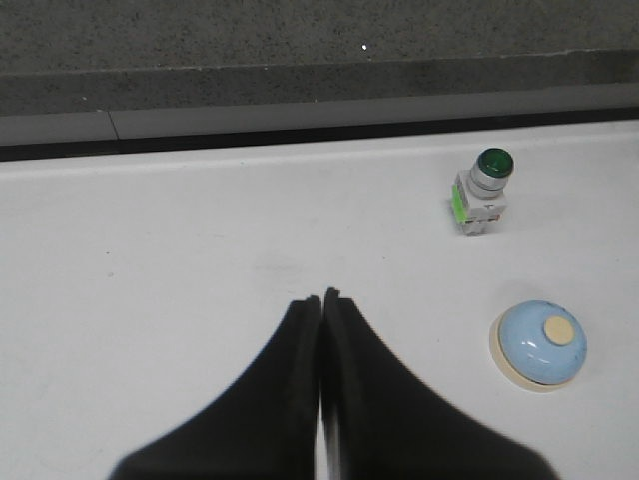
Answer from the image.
[request] How much distance separates the camera from pixel 416,406? Roughly is fine.
[reply] 7 cm
[request] Distance of pixel 438,272 from the lens? Roughly is fine.
[reply] 39 cm
[request] Camera distance of pixel 609,442? Roughly is fine.
[reply] 33 cm
[request] Distance from pixel 242,337 to pixel 605,161? Roughly is fine.
[reply] 37 cm
[request] Pixel 416,406 from pixel 609,442, distance? Roughly is fine.
[reply] 34 cm
[request] what depth is pixel 305,270 at
Roughly is fine.
[reply] 38 cm
[request] Where along the depth axis is pixel 605,161, counting from the camera? Roughly is fine.
[reply] 47 cm
